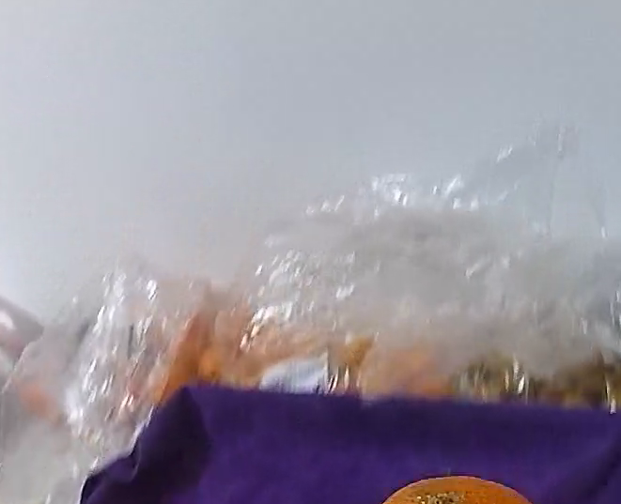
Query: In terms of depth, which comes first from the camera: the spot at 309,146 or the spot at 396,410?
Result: The spot at 396,410.
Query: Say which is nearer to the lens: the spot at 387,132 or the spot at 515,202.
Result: The spot at 515,202.
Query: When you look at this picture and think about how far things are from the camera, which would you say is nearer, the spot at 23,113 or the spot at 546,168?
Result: The spot at 546,168.
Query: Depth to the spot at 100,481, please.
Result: 13.6 inches.
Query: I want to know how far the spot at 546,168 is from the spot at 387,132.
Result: 5.4 inches.
